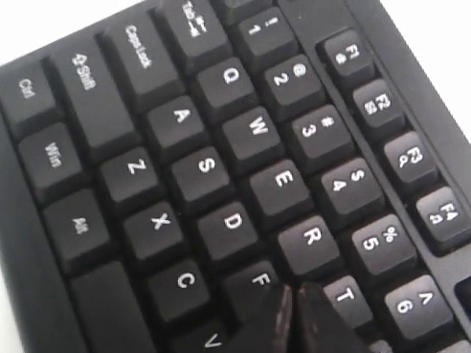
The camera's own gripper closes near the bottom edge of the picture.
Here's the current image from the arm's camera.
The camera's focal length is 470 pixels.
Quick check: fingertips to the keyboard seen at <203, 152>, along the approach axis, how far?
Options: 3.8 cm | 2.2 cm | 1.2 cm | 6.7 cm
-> 3.8 cm
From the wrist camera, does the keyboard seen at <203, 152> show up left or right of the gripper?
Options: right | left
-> left
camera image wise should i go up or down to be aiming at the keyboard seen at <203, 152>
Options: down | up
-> up
